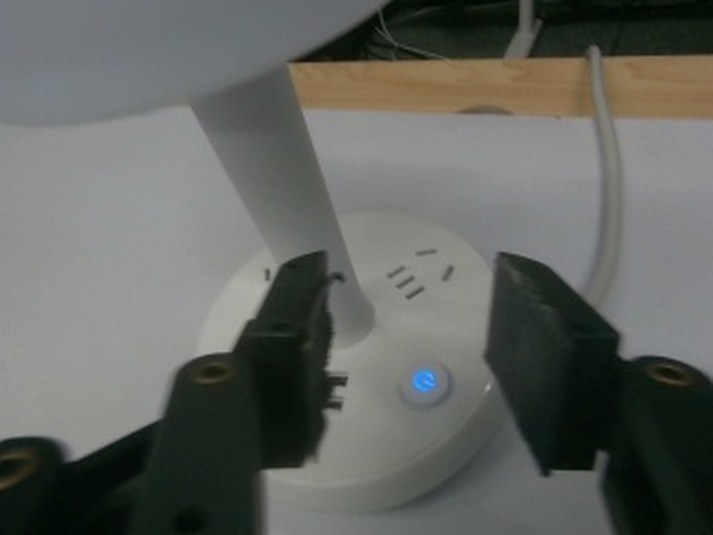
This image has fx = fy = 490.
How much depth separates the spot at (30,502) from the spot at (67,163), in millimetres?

309

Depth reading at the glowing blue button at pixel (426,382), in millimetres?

151

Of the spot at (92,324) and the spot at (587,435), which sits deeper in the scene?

spot at (92,324)

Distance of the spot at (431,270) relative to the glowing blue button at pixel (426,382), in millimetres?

46

